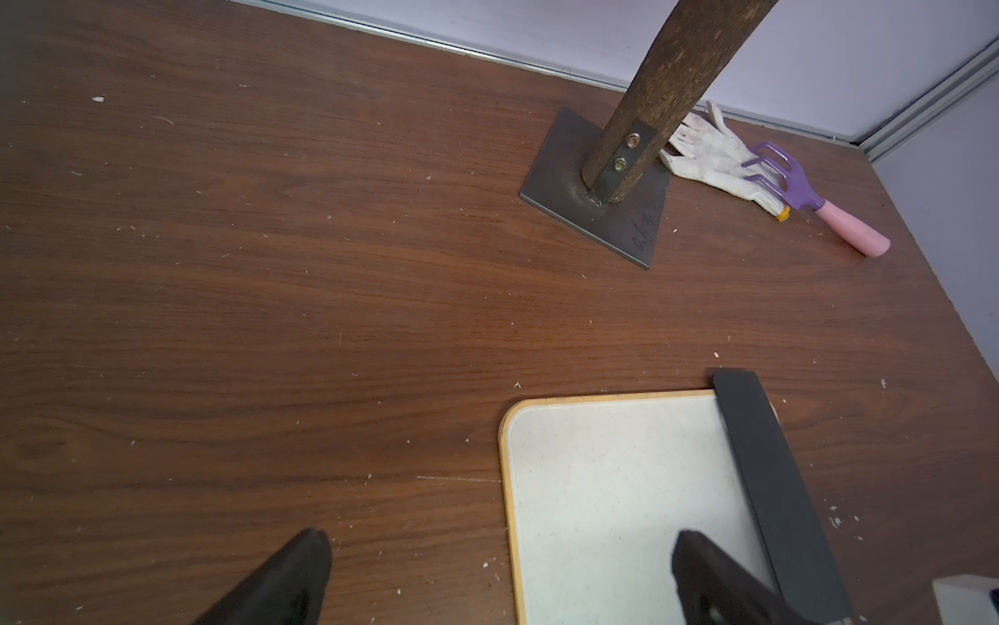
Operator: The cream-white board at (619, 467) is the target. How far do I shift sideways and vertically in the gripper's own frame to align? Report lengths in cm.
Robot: right by 8.7 centimetres, then down by 10.9 centimetres
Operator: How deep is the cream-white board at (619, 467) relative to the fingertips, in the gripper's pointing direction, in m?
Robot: ~0.123 metres
